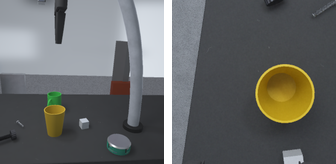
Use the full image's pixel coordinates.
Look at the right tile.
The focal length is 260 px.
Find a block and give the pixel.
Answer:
[292, 162]

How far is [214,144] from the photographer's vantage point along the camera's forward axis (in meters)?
0.49

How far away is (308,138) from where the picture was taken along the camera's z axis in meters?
0.48

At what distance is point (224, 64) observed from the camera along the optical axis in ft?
1.59

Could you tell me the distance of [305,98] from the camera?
1.313 feet

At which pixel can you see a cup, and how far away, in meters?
[285, 93], 0.477 meters

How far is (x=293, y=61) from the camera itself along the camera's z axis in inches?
18.75

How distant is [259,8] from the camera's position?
0.47 m

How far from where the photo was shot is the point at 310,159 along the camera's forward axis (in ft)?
1.60
